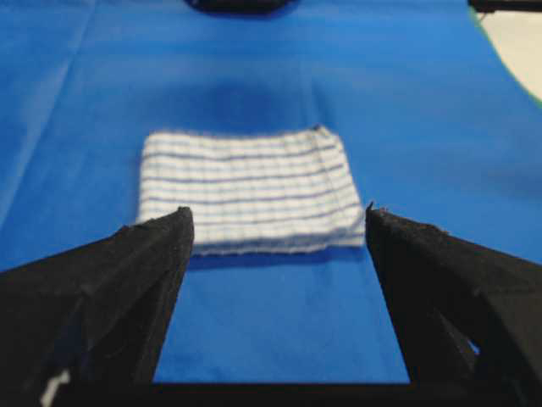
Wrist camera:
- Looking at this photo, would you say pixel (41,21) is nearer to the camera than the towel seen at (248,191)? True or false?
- False
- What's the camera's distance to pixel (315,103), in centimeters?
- Approx. 57.7 cm
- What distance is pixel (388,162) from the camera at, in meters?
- Approx. 0.513 m
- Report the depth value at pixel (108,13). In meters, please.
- Approx. 0.714 m
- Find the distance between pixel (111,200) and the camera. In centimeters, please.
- Approx. 45.9 cm
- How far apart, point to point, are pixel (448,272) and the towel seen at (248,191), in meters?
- Approx. 0.368 m
